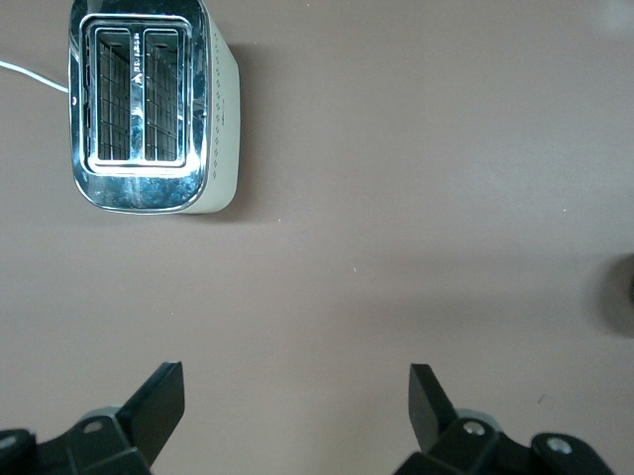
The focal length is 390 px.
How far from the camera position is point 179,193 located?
42.5 cm

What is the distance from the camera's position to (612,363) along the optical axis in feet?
2.02

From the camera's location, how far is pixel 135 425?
0.11m

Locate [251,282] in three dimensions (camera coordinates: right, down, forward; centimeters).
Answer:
(-10.9, 6.4, 60.6)

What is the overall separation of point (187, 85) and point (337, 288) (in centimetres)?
35.3

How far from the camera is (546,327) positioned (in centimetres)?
61.1

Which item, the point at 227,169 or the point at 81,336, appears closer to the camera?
the point at 227,169

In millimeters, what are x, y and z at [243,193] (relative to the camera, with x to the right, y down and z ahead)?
(-119, -75, 595)

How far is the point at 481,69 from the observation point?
58.1 centimetres

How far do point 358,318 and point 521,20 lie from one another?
520 mm

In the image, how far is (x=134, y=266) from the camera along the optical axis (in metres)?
0.60

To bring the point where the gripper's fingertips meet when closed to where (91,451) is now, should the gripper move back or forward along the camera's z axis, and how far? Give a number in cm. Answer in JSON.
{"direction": "back", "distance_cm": 7.0}

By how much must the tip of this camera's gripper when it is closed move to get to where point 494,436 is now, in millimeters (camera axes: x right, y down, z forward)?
(57, -10, -63)

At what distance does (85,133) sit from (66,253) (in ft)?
0.88

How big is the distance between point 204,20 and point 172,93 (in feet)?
0.33

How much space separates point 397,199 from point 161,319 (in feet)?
1.37

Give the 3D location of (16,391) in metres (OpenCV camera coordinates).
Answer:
(-0.493, 0.243, 0.619)

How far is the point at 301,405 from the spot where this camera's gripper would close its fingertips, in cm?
50.0

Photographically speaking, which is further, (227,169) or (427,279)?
(427,279)

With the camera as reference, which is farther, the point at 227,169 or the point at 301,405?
the point at 301,405

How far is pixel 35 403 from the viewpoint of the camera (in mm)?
621

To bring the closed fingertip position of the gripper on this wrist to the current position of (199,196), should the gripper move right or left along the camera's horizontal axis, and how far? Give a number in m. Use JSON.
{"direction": "left", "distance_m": 0.125}

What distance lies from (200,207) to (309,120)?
0.731ft

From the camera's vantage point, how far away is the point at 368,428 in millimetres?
624

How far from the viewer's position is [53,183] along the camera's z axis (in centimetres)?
59.3
